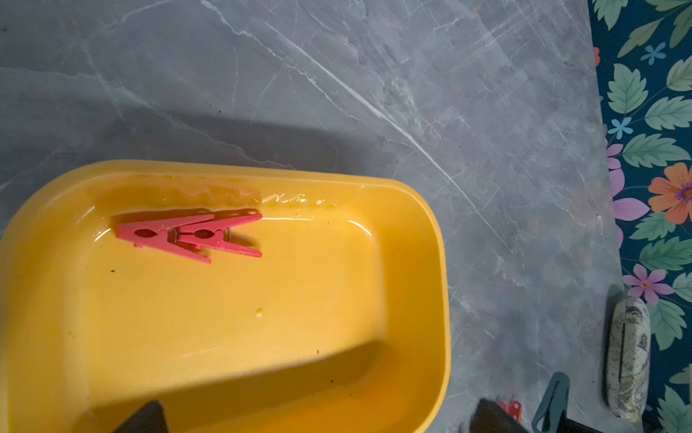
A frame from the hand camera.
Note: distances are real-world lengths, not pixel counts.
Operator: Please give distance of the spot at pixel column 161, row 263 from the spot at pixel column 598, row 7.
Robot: 741mm
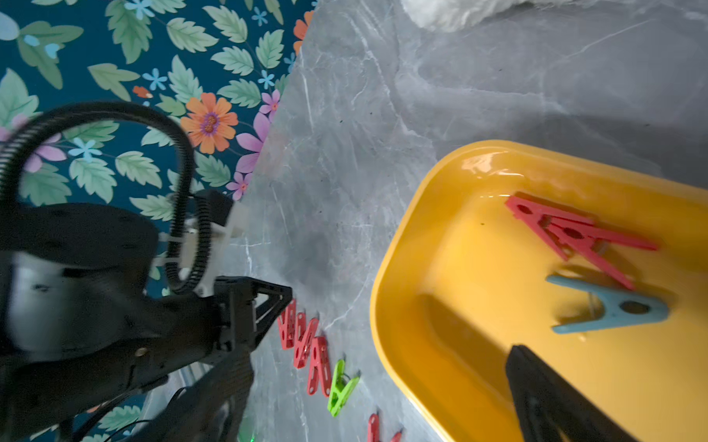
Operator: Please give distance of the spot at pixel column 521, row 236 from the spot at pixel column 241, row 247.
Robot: 429mm
